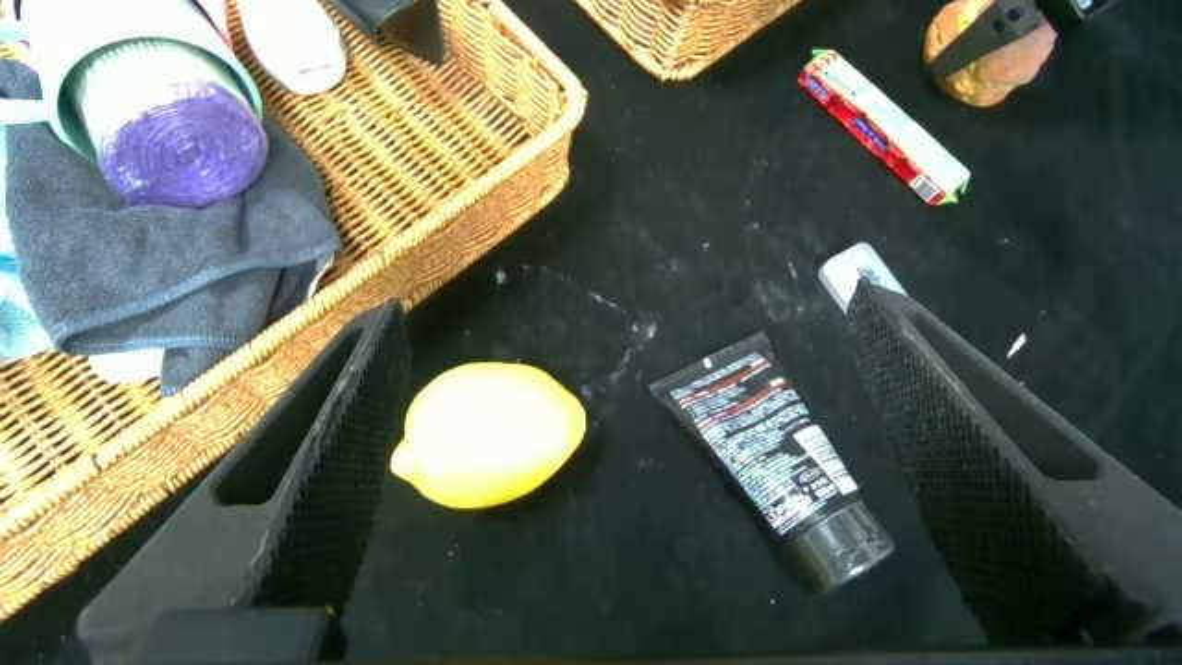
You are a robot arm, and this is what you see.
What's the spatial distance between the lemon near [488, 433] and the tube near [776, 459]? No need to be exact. roughly 14 cm
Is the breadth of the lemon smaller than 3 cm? Nope.
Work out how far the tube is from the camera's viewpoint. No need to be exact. 29 cm, roughly.
